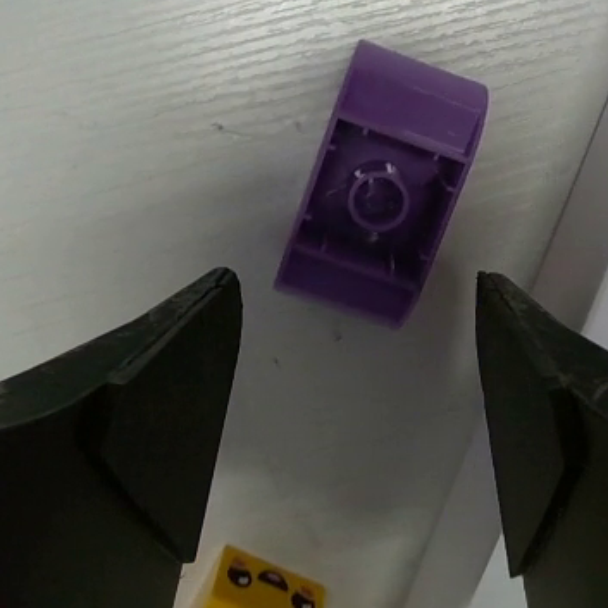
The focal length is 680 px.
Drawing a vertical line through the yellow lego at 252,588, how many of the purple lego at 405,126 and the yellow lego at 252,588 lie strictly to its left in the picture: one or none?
none
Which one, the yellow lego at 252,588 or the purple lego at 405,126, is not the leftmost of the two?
the purple lego
